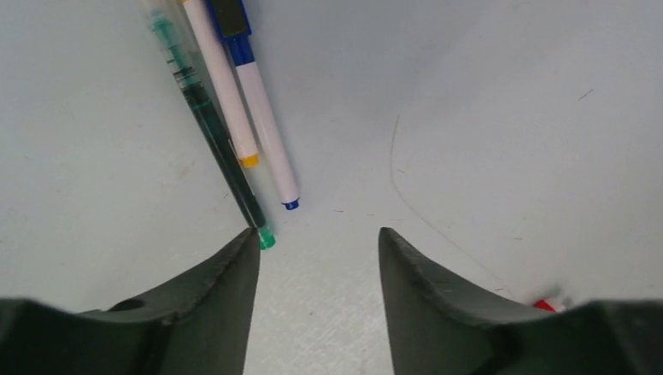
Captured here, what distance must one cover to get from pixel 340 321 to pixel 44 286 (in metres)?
0.16

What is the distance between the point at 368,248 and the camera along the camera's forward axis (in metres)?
0.21

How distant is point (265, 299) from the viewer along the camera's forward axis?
0.21 m

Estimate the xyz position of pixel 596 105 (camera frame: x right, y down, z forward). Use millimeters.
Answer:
(150, -46, 209)

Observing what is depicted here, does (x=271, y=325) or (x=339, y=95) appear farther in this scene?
(x=271, y=325)

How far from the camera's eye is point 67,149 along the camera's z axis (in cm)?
15.9

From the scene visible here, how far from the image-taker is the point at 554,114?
0.671 ft

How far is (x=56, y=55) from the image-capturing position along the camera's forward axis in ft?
0.48

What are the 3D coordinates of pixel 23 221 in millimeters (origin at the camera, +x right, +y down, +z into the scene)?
(-143, 16, 166)

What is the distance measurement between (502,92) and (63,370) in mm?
207

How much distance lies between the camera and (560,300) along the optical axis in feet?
0.84

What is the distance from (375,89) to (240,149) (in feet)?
0.23

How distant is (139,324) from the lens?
0.167ft

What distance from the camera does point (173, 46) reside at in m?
0.15

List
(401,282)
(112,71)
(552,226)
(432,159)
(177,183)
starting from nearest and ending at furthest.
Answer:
(401,282)
(112,71)
(177,183)
(432,159)
(552,226)

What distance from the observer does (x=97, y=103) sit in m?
0.16

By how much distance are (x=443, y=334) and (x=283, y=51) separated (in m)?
0.14

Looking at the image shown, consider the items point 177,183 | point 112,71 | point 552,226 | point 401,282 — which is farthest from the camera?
point 552,226

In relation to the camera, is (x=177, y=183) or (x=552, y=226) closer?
(x=177, y=183)

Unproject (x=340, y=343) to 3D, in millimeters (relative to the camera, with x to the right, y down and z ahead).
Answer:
(6, 99, 230)

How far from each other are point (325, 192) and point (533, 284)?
0.16m

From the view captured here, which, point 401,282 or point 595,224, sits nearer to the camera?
point 401,282
